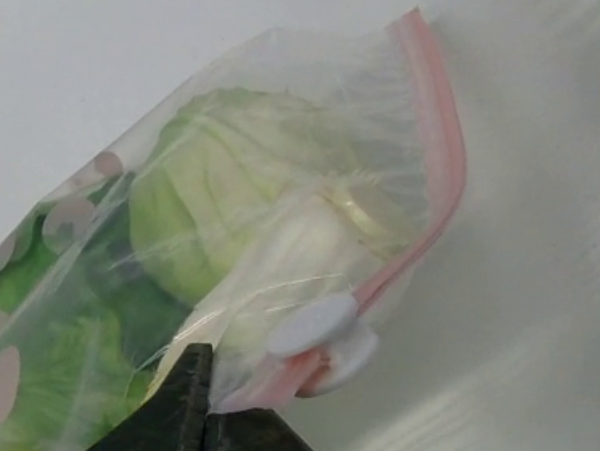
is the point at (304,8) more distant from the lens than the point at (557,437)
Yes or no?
Yes.
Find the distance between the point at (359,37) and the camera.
About 32.5 cm from the camera.
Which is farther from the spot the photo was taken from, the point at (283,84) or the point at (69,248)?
The point at (283,84) is the farther one.
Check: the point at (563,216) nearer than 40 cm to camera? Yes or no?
Yes.
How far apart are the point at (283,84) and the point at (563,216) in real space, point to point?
It's about 14.8 cm.
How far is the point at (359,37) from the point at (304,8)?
Around 3.9 cm.
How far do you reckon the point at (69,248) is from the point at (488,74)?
Roughly 19.8 cm in a straight line.
